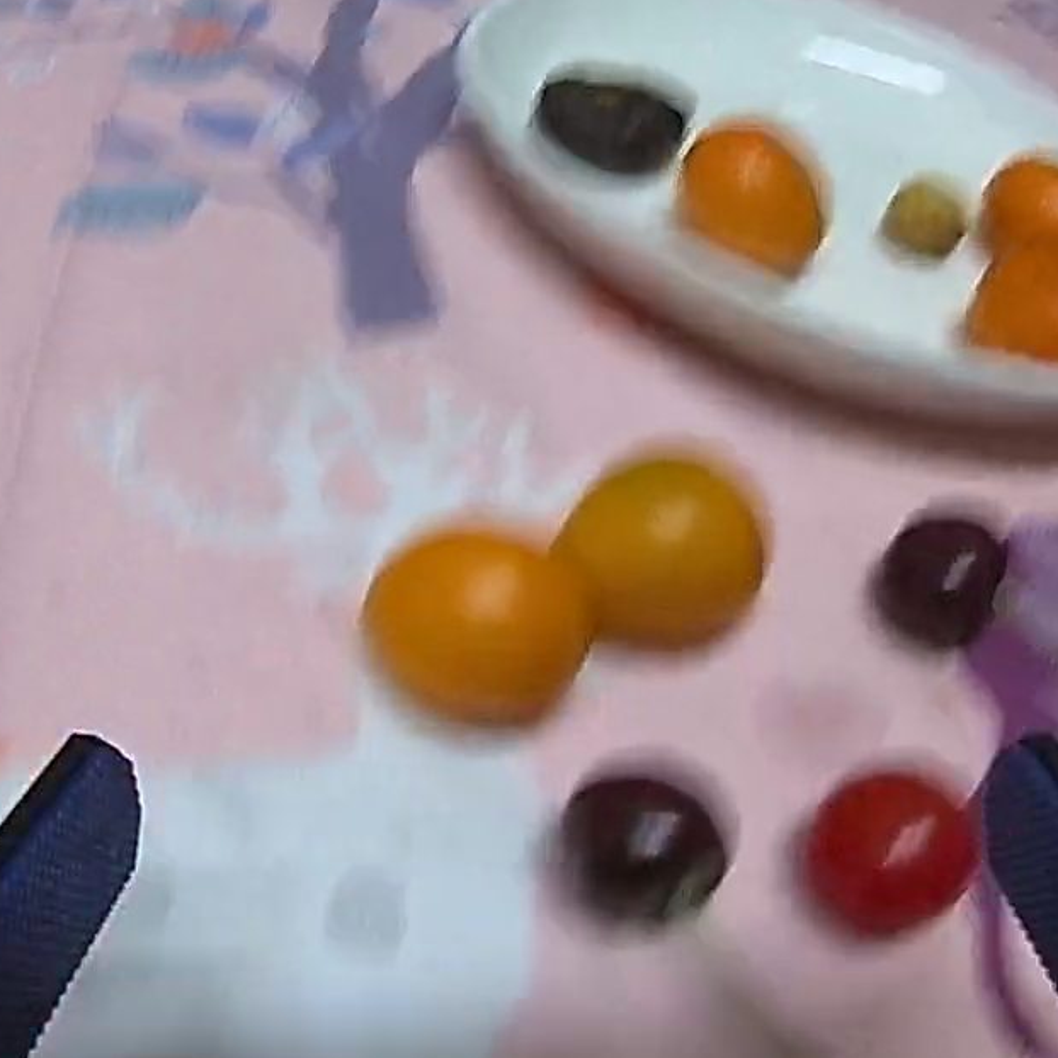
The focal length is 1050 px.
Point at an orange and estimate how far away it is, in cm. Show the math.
Pixel: (473, 616)
Opposite edges: (383, 568), (571, 681)
Apparent span = √((571 - 383)² + (681 - 568)²) = 219 px
True span ≈ 3.6 cm
Distance from the camera = focal length · true span / apparent span = 1050 · 3.6 / 219 = 17.3 cm
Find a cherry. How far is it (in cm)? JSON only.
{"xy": [890, 854], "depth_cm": 15.0}
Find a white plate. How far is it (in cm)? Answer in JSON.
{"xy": [880, 94], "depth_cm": 38.6}
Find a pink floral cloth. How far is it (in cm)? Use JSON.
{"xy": [85, 286], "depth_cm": 23.7}
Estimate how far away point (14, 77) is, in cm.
30.3
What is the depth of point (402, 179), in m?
0.286
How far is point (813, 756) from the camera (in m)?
0.185
